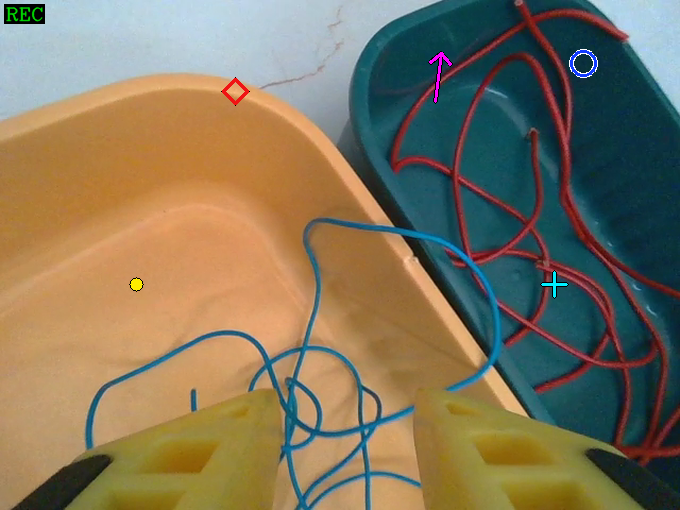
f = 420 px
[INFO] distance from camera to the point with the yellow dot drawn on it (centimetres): 16
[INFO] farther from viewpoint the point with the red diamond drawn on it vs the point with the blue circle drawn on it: point with the blue circle drawn on it
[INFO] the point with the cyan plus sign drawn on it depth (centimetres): 23
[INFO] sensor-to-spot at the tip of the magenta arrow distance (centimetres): 20
